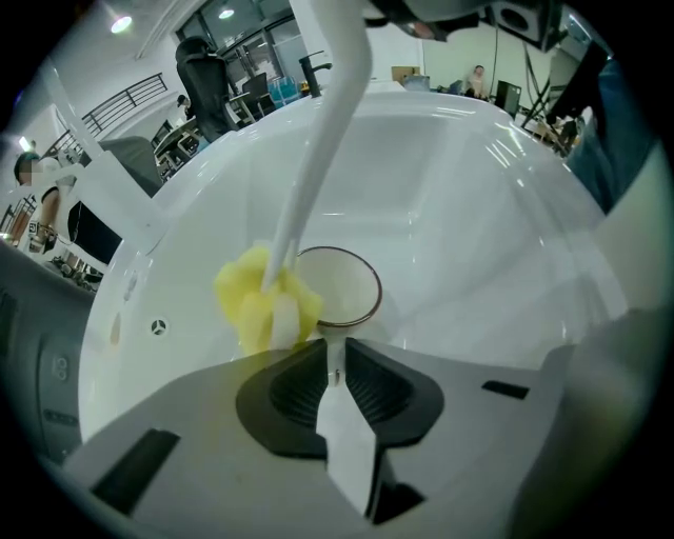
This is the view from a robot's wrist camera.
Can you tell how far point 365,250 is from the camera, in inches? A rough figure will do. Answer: About 9 inches
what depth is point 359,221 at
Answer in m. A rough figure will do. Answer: About 0.25 meters
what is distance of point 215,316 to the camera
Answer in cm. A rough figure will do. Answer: About 17 centimeters
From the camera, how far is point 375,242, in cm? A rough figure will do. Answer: About 23 centimeters
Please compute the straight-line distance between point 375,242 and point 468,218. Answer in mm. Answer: About 126 millimeters
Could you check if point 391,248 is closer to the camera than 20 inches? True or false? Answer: True
